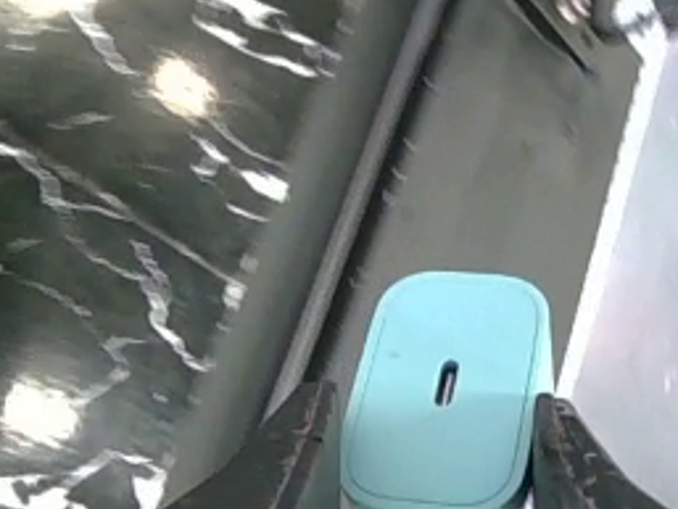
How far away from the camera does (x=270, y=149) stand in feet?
1.091

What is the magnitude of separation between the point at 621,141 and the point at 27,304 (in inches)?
11.53

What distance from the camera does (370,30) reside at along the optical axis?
368 millimetres

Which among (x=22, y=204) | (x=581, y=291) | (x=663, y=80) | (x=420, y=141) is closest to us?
(x=22, y=204)

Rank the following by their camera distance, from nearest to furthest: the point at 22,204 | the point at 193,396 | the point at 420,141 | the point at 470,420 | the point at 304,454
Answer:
the point at 304,454 < the point at 470,420 < the point at 22,204 < the point at 193,396 < the point at 420,141

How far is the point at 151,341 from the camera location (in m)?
0.300

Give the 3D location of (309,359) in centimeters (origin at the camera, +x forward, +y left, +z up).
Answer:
(34.4, 0.9, -3.5)

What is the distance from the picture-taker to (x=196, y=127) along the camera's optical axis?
314 mm

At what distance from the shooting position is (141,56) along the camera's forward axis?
0.993 ft

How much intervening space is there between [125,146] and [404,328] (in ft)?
0.532

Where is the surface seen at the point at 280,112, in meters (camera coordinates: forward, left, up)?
(0.337, 0.018, 0.046)

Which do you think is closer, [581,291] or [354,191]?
[354,191]

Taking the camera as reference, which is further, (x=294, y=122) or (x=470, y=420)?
(x=294, y=122)

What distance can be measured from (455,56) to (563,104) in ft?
0.227

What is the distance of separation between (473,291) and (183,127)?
0.170 meters

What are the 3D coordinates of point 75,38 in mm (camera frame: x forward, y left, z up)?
(289, 70, 58)

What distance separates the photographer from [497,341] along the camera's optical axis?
0.503 ft

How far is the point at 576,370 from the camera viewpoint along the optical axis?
0.435 metres

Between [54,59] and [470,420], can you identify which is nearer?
[470,420]

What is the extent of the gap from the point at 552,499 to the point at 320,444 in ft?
0.099

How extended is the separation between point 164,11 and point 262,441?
0.700ft

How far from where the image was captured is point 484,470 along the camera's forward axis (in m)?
0.139

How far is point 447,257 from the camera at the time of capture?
38.4cm
